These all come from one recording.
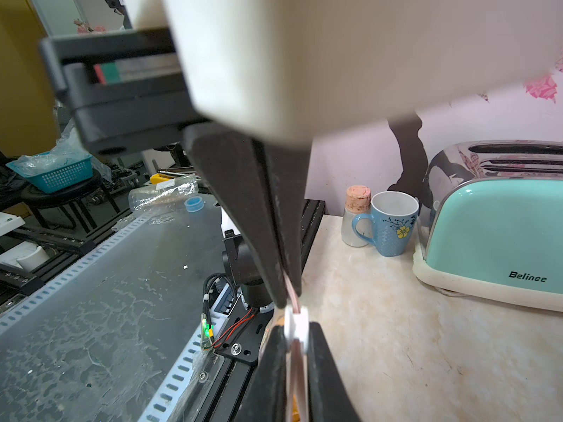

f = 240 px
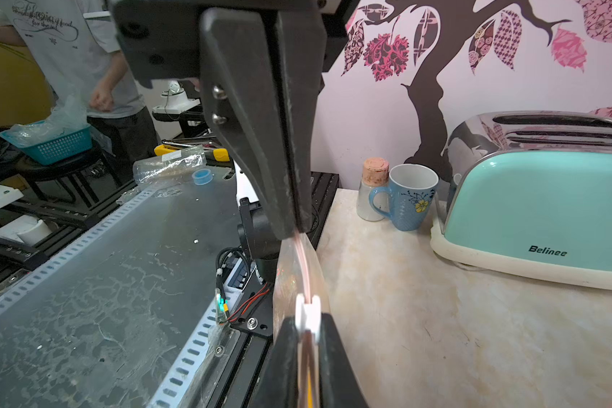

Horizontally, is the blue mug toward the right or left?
Right.
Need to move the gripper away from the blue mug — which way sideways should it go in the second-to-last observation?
Left.
